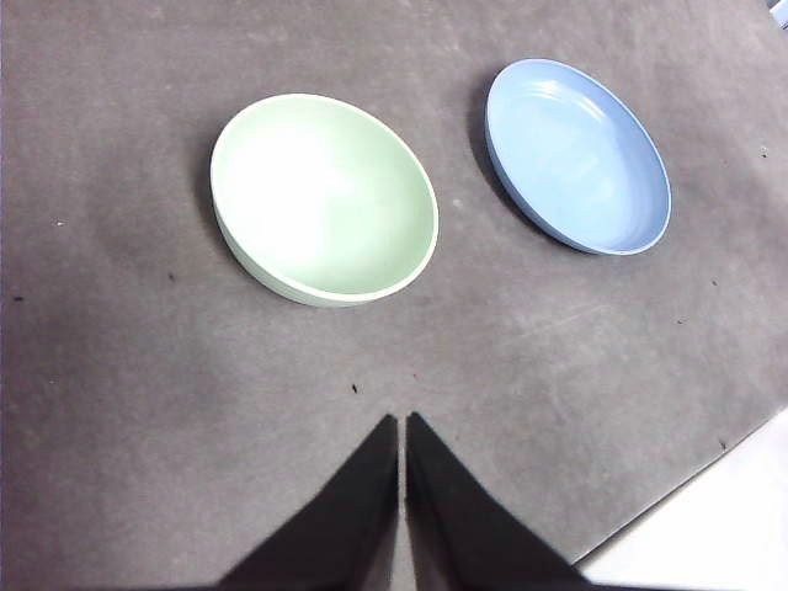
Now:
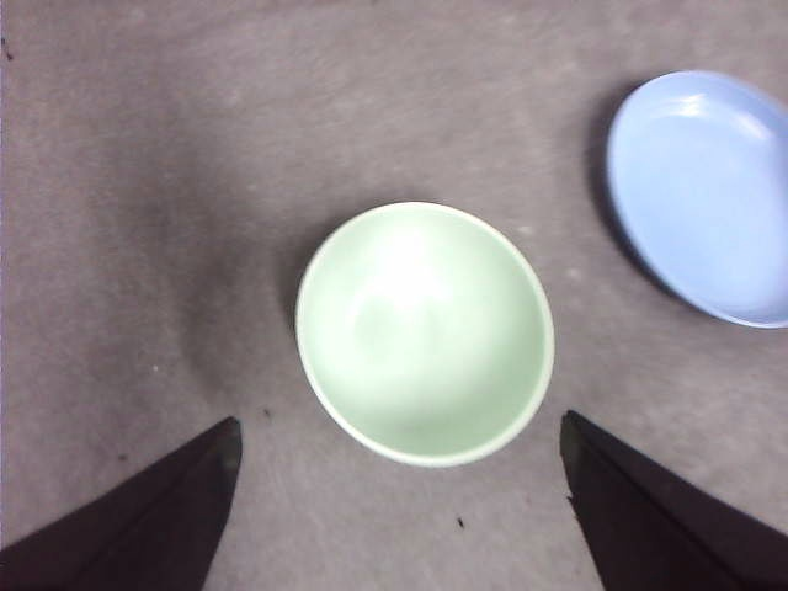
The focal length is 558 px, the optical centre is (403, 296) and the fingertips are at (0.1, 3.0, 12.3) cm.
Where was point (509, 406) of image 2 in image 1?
[397, 272]
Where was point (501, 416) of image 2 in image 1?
[390, 278]
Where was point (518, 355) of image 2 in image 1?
[408, 234]
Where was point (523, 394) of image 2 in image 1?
[412, 263]
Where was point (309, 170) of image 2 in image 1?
[223, 83]
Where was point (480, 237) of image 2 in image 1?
[379, 137]
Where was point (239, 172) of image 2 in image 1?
[156, 74]
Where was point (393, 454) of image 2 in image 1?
[289, 282]
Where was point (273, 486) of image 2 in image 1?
[174, 340]
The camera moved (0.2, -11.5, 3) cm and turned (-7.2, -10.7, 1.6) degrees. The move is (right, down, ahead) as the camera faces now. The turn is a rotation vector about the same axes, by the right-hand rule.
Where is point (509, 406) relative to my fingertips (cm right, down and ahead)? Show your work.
Same point in image 1: (397, 272)
Lens distortion: small
Without the rotation = (397, 272) rotated by (7.2, 10.7, -1.6) degrees = (501, 199)
Parallax in y = 199 − 406 = -207 px
Pixels from centre = 199 − 296 = -97 px
Depth = (focal length × move down − pixels from centre × move ahead) ÷ parallax = (558 × (-11.5) − (-97) × 3) ÷ (-207) = (-6417 − (-291)) ÷ (-207) = -6126 ÷ (-207) = 29.6 cm
Right of the camera = (x − centre x) × depth ÷ focal length = (509 − 403) × 29.6 ÷ 558 = 5.6 cm
Down from the camera = (y − centre y) × depth ÷ focal length = (406 − 296) × 29.6 ÷ 558 = 5.8 cm
From the fingertips = (right, down, depth) − fingertips = (5.6, 5.8, 29.6) − (0.1, 3.0, 12.3) = (5.5, 2.8, 17.3) cm
Between the fingers? no
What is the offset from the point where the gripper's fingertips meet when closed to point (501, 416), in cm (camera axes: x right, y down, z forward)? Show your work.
Same point in image 1: (390, 278)
Lens distortion: small
Without the rotation = (390, 278) rotated by (7.2, 10.7, -1.6) degrees = (494, 205)
Parallax in y = 205 − 416 = -211 px
Pixels from centre = 205 − 296 = -91 px
Depth = (focal length × move down − pixels from centre × move ahead) ÷ parallax = (558 × (-11.5) − (-91) × 3) ÷ (-211) = (-6417 − (-273)) ÷ (-211) = -6144 ÷ (-211) = 29.1 cm
Right of the camera = (x − centre x) × depth ÷ focal length = (501 − 403) × 29.1 ÷ 558 = 5.1 cm
Down from the camera = (y − centre y) × depth ÷ focal length = (416 − 296) × 29.1 ÷ 558 = 6.3 cm
From the fingertips = (right, down, depth) − fingertips = (5.1, 6.3, 29.1) − (0.1, 3.0, 12.3) = (5.0, 3.3, 16.8) cm
Between the fingers? no
